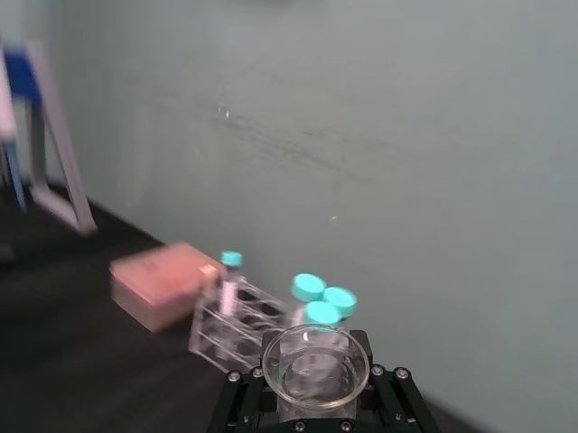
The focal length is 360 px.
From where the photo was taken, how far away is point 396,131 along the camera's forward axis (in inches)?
25.04

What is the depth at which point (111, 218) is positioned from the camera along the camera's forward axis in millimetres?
646

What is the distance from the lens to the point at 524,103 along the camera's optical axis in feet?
1.740

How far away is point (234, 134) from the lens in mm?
825

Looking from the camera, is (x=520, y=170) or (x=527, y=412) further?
(x=527, y=412)

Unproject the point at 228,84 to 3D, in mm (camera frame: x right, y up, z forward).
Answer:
(-134, 301, 801)

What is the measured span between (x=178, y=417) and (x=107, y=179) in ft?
3.236

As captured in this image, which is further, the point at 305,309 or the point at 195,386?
the point at 195,386

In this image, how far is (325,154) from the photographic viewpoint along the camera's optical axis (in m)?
0.718

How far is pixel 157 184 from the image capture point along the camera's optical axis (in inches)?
39.78

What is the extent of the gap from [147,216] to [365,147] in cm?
70.5

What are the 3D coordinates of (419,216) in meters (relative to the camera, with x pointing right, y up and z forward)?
(0.240, 0.002, 0.649)

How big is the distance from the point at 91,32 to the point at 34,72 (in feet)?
2.066

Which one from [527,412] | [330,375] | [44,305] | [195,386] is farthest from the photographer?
[527,412]

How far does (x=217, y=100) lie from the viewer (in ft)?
2.722

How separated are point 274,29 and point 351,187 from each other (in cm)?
35.6

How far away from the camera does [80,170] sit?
1.208 meters

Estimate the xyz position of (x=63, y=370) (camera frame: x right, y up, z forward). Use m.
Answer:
(-0.226, -0.154, 0.354)

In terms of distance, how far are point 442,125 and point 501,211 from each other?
6.73 inches

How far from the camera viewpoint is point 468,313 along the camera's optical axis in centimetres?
64.4

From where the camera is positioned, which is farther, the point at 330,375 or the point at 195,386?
the point at 195,386

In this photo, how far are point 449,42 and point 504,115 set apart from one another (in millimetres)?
144

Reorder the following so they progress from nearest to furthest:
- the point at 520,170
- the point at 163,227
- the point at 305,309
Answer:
the point at 305,309, the point at 520,170, the point at 163,227
